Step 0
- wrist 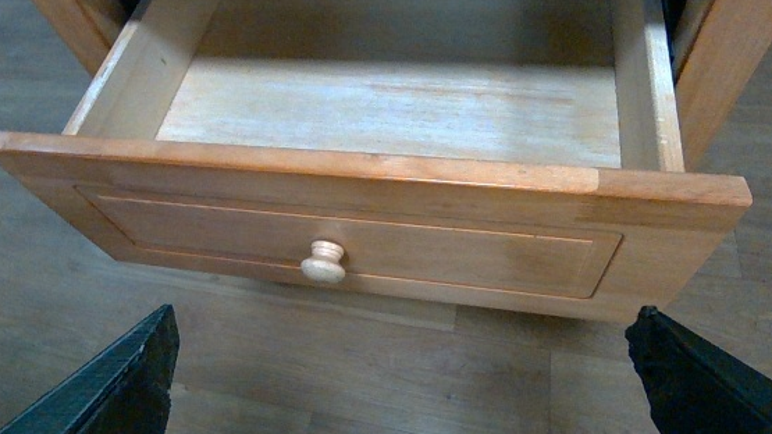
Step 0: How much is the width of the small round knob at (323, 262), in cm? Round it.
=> 2 cm.
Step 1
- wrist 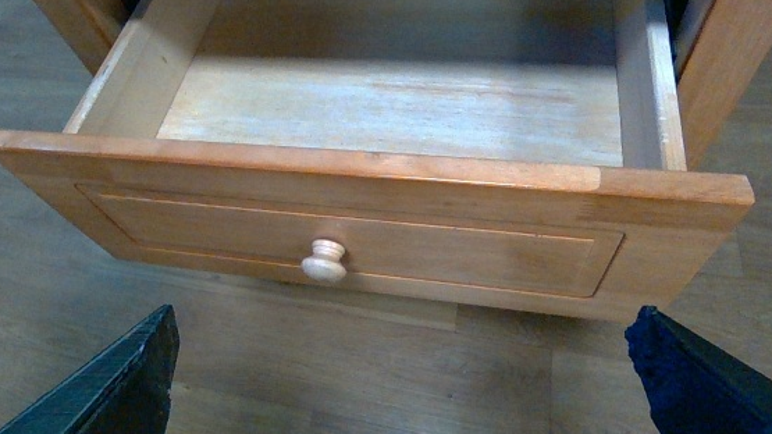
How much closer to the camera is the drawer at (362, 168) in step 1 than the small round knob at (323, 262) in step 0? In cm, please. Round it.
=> 5 cm.
